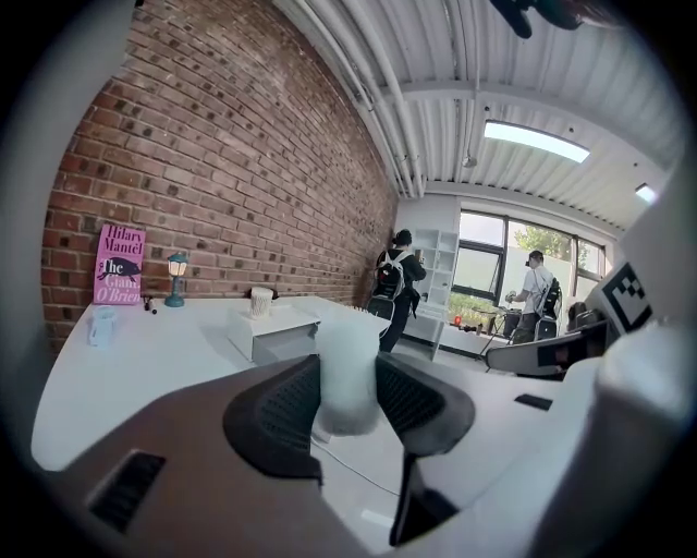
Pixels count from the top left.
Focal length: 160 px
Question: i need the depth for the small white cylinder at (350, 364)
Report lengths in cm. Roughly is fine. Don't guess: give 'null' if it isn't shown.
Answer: 9 cm

